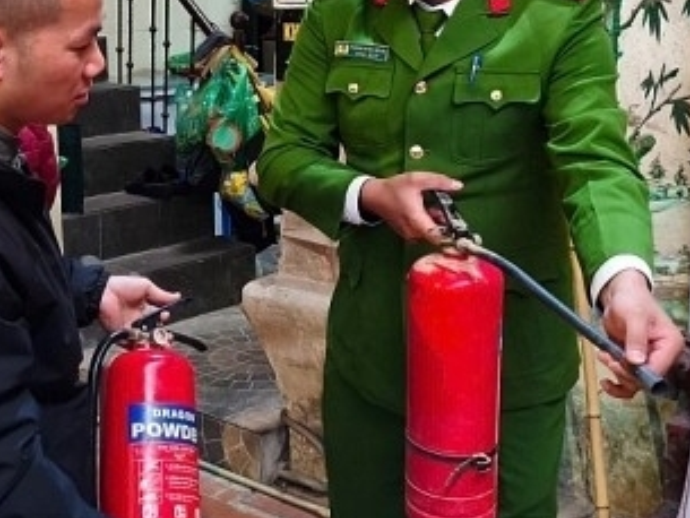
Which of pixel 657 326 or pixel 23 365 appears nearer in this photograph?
pixel 23 365

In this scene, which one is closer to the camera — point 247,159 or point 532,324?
point 532,324

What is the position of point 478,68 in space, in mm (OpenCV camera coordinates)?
(242, -347, 2299)

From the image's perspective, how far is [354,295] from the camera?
249 cm

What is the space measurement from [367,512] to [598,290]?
0.75m

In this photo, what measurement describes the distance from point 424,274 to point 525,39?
0.52 meters

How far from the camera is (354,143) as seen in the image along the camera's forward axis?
2487 millimetres

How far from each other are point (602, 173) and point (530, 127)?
0.69 feet

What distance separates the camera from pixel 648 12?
3.86 metres

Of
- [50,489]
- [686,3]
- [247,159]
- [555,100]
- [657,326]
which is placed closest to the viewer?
[50,489]

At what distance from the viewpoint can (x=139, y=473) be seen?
6.18 ft

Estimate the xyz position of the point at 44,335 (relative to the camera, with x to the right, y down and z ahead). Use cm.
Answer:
(-41, 11, 169)

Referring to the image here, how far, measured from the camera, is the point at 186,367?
77.5 inches

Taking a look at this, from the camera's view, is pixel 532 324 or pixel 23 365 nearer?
pixel 23 365

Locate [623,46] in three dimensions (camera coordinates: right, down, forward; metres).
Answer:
(0.85, -0.66, 3.91)

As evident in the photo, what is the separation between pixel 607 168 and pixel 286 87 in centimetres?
73

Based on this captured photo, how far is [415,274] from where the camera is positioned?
208cm

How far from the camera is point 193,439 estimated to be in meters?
1.95

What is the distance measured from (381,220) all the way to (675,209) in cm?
191

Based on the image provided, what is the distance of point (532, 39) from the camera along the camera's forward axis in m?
2.29

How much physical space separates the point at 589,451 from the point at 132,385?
2433 mm

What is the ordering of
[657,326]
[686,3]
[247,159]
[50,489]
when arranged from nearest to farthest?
1. [50,489]
2. [657,326]
3. [686,3]
4. [247,159]

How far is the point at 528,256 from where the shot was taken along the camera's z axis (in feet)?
7.79
